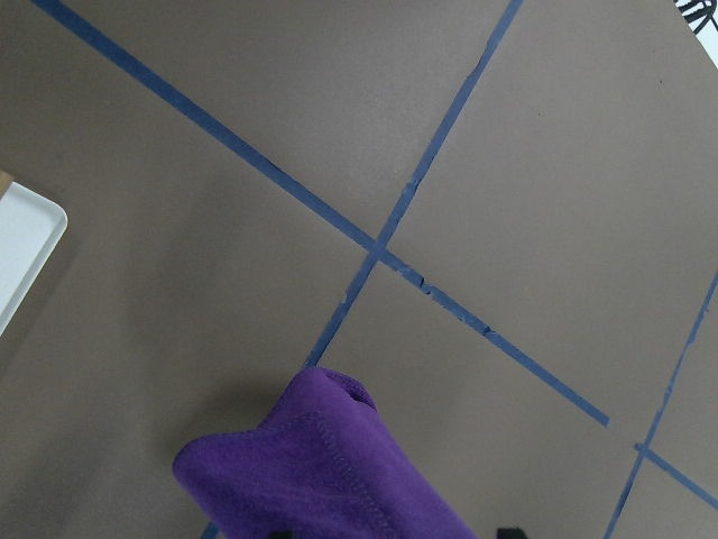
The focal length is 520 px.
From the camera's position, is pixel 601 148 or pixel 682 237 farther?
pixel 682 237

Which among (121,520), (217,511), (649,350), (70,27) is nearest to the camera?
(217,511)

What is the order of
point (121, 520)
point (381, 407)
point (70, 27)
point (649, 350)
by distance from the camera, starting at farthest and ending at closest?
point (649, 350), point (381, 407), point (121, 520), point (70, 27)

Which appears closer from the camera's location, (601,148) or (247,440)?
(247,440)

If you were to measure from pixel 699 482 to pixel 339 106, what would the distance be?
1.997ft

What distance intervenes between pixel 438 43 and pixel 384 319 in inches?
8.54

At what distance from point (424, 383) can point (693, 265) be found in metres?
0.37

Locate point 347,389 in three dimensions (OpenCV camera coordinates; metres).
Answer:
(-0.008, 0.076, 0.341)

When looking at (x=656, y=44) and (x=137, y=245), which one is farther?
(x=656, y=44)

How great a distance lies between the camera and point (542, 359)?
47.8 centimetres

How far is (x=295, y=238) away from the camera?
36.0 centimetres

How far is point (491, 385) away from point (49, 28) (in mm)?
403

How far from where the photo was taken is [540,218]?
0.47 m

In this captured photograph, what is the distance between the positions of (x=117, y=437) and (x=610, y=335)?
449mm

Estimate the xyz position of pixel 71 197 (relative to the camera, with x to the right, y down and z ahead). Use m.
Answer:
(-0.163, -0.043, 0.295)

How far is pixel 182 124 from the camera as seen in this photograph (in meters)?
0.32

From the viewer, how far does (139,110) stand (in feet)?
1.01

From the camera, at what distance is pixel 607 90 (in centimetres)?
49.5

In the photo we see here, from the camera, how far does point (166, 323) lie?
324 mm

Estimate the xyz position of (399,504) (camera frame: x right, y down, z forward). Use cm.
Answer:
(1.9, 11.0, 24.8)

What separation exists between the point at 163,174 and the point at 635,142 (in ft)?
1.47

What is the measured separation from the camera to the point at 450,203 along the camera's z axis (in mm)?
419

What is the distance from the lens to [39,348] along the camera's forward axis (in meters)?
0.29
